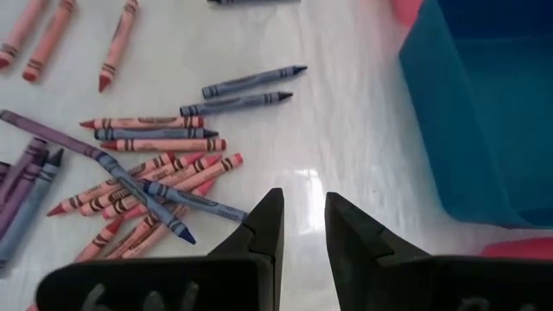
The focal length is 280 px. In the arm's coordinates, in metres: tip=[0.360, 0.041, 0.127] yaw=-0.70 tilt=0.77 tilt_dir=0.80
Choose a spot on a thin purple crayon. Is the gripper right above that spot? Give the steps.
Thin purple crayon: pixel (35, 147)
Where the gripper would land: (283, 238)
Offset right in the picture ~ -0.174 m
Offset up in the picture ~ 0.056 m
Picture right, in the arm's axes = (cos(yaw), sin(yaw)) = (cos(-0.70), sin(-0.70)) = (0.765, -0.644)
Picture up, in the arm's axes = (-sin(yaw), cos(yaw)) = (0.644, 0.765)
Move = offset right * picture right + offset up * picture up = -0.174 * (0.765, -0.644) + 0.056 * (0.644, 0.765) = (-0.097, 0.155) m
New position = tip + move = (0.360, 0.041) + (-0.097, 0.155) = (0.263, 0.196) m
Length of the move = sqrt((-0.097)**2 + 0.155**2) = 0.183 m
Lined up (within 0.02 m)? 0.183 >= 0.02, so no
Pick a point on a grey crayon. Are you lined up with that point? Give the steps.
Grey crayon: pixel (229, 86)
Where the gripper would land: (283, 238)
Offset right in the picture ~ -0.046 m
Offset up in the picture ~ 0.118 m
Picture right, in the arm's axes = (cos(yaw), sin(yaw)) = (cos(-0.70), sin(-0.70)) = (0.765, -0.644)
Picture up, in the arm's axes = (-sin(yaw), cos(yaw)) = (0.644, 0.765)
Move = offset right * picture right + offset up * picture up = -0.046 * (0.765, -0.644) + 0.118 * (0.644, 0.765) = (0.041, 0.120) m
New position = tip + move = (0.360, 0.041) + (0.041, 0.120) = (0.401, 0.161) m
Length of the move = sqrt(0.041**2 + 0.120**2) = 0.127 m
Lined up (within 0.02 m)? 0.127 >= 0.02, so no
